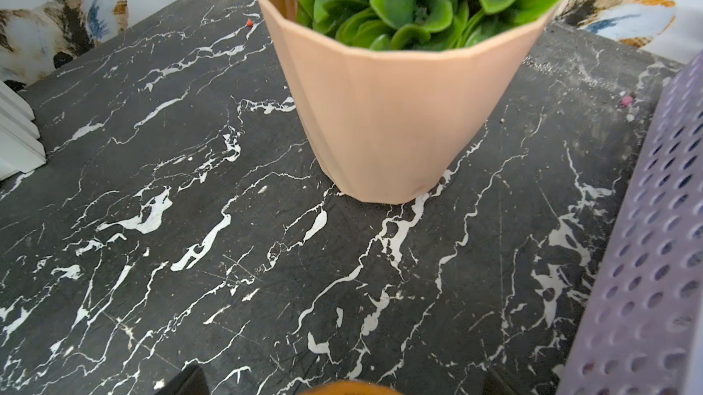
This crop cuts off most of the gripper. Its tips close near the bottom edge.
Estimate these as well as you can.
The move that takes the tool tip to the potted green plant at 389,109, in its own frame, is 19 millimeters to the right, 73 millimeters up and 70 millimeters forward.
